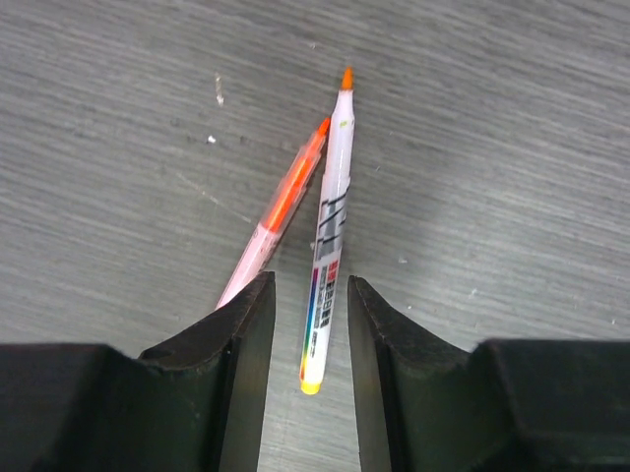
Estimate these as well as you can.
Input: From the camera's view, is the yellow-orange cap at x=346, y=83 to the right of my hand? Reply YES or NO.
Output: YES
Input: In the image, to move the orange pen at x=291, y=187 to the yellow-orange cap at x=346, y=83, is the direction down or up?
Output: up
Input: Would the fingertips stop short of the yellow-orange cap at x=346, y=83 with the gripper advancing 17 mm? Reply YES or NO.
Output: YES
